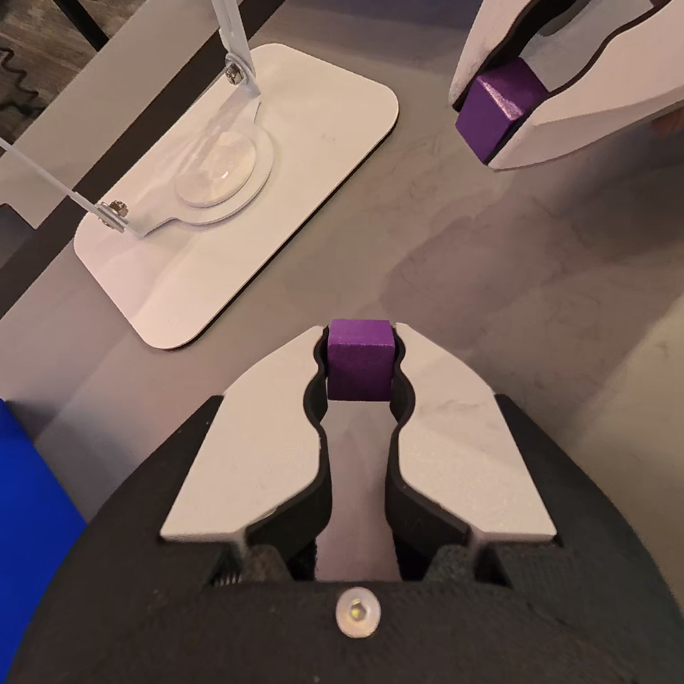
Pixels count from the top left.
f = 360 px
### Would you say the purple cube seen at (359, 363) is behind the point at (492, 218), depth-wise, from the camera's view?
no

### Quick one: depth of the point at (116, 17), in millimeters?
approximately 2425 millimeters

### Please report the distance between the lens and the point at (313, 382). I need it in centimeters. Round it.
approximately 10 centimeters

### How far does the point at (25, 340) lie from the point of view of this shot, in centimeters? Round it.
approximately 28 centimeters

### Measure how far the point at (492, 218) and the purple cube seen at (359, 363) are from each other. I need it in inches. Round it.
approximately 5 inches

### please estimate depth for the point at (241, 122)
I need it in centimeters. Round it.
approximately 28 centimeters

